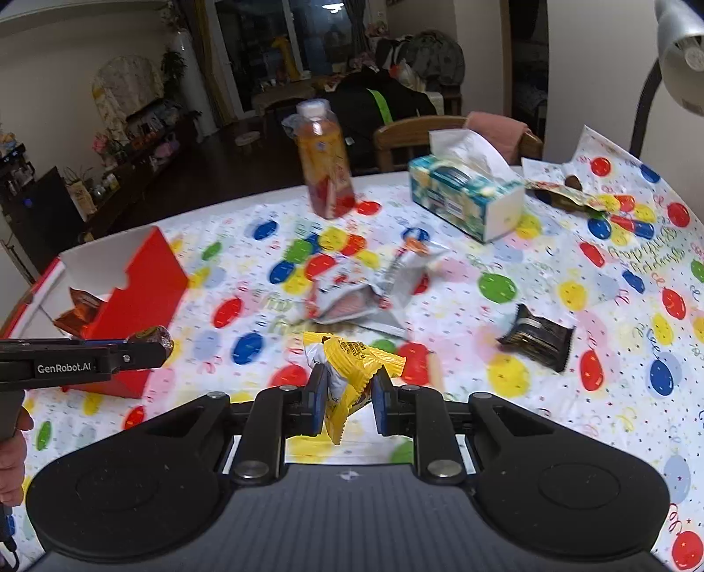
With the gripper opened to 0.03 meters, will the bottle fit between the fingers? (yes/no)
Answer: no
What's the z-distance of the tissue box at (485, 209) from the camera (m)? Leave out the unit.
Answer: 0.382
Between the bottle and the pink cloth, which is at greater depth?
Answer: pink cloth
